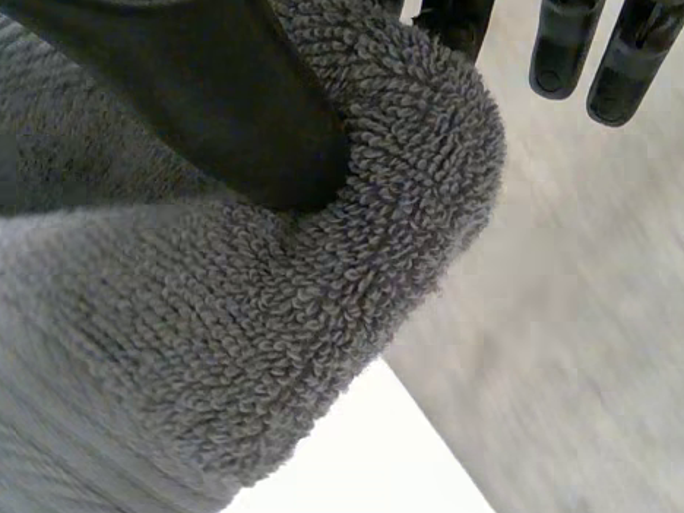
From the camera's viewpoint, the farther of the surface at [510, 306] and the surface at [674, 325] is the surface at [510, 306].
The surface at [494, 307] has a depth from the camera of 65.0 cm.
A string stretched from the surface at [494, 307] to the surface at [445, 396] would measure 11.9 cm.
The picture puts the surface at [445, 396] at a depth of 66.5 cm.
